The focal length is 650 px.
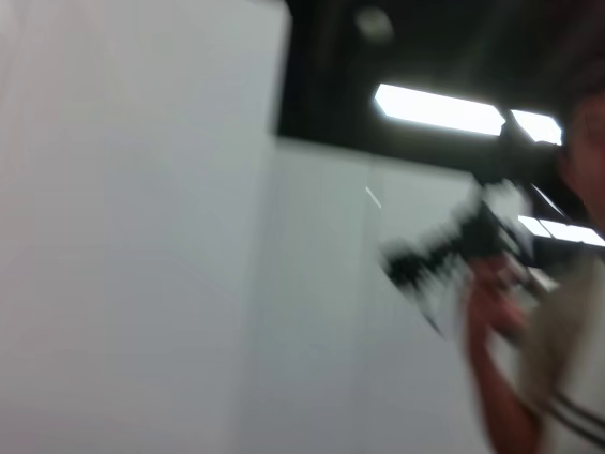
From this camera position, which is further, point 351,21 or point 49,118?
point 351,21

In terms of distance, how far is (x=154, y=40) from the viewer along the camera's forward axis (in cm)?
102.1

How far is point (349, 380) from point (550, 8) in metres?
2.76

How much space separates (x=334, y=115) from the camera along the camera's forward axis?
452.6 cm

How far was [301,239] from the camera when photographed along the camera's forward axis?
5.538ft

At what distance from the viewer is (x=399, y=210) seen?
5.795ft

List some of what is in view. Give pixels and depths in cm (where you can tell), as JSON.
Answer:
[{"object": "wall", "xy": [129, 233], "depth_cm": 92.6}, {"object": "person", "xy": [593, 319]}]

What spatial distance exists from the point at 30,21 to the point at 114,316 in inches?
17.91

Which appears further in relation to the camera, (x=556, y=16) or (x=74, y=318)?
(x=556, y=16)

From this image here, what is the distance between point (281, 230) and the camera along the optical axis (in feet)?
5.53

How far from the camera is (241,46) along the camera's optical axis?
3.479 ft

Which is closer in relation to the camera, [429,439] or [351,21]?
[429,439]

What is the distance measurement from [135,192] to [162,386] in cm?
27.7

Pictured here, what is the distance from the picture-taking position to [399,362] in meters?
1.64

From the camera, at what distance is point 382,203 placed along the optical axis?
1.76 metres

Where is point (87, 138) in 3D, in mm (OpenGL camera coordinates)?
(-310, 128, -945)

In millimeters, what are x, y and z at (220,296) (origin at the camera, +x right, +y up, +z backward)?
(-118, -99, -936)

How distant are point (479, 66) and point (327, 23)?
996mm
